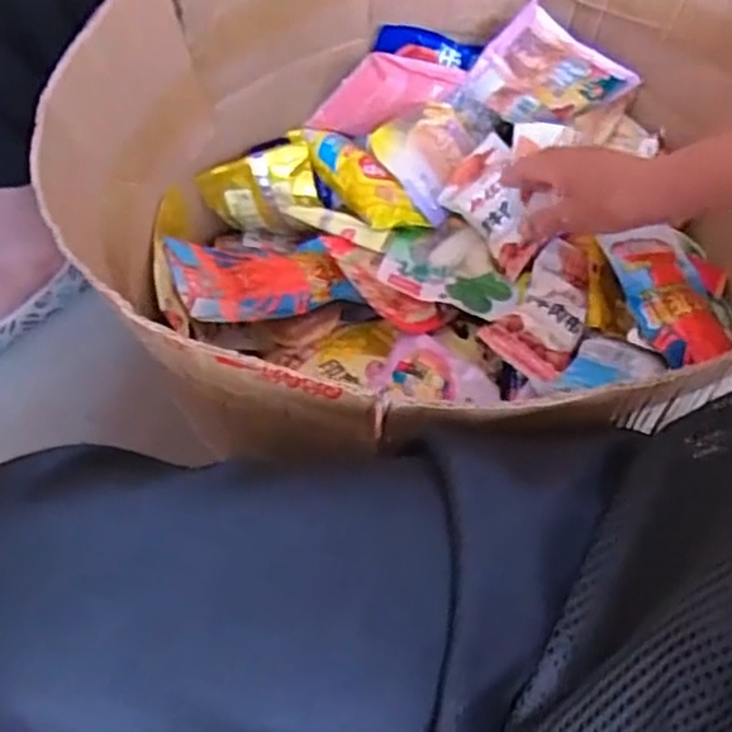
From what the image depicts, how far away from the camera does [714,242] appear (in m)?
0.681

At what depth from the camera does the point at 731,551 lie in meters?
0.266

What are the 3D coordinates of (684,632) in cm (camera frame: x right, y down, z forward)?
(10.3, 8.6, 25.3)

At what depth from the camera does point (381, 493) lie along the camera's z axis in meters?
0.287

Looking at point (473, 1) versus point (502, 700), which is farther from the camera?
point (473, 1)

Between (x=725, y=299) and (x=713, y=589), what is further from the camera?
(x=725, y=299)

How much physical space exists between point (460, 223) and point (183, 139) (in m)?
0.254

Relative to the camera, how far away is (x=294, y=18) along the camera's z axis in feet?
2.112

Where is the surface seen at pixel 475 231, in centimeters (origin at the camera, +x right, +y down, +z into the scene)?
(9.8, -12.1, 69.9)

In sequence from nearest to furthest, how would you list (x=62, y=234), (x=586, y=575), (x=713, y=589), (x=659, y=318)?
1. (x=713, y=589)
2. (x=586, y=575)
3. (x=62, y=234)
4. (x=659, y=318)

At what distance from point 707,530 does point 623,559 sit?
31 mm

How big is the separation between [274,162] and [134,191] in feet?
0.508

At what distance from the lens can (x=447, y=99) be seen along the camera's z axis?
73.0cm

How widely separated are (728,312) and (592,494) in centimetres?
42.2

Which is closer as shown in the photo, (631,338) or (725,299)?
(631,338)

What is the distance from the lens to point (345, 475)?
29.3cm

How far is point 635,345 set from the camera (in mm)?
601

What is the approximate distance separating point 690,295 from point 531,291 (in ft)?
0.409

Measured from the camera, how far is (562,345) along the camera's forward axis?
23.58 inches

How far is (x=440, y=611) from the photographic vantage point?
269 millimetres

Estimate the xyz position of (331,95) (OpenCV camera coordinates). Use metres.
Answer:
(-0.032, -0.251, 0.726)

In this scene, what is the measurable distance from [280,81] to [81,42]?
9.50 inches

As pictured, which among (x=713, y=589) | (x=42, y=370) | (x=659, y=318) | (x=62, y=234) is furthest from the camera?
(x=42, y=370)
